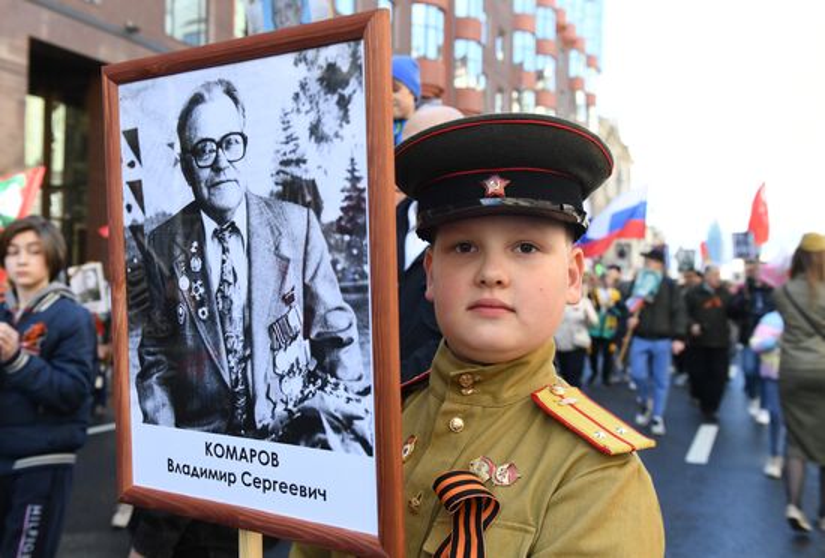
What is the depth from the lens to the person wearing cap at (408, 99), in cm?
322.2
